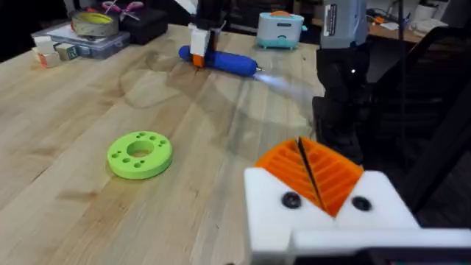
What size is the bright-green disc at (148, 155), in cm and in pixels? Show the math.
True size ≈ 8.6 cm
Edges: (107, 155), (171, 155)
Apparent size = 171 - 107 = 64 px
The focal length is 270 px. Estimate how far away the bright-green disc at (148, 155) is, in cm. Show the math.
Distance from the camera = focal length · true size / apparent size = 270 · 8.6 / 64 = 36.3 cm
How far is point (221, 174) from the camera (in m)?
0.38
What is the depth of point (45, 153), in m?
0.39
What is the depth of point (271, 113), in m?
0.53
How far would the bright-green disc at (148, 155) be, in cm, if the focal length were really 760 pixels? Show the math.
Distance from the camera = focal length · true size / apparent size = 760 · 8.6 / 64 = 102.1 cm
